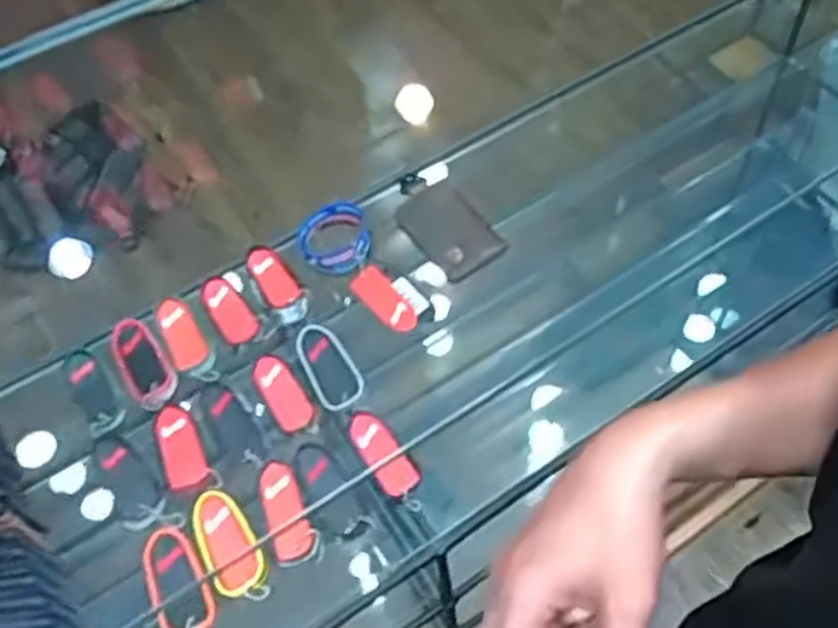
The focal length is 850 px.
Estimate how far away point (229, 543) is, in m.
0.66
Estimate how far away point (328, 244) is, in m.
0.80
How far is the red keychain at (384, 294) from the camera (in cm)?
80.1
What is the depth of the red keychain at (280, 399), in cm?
74.4
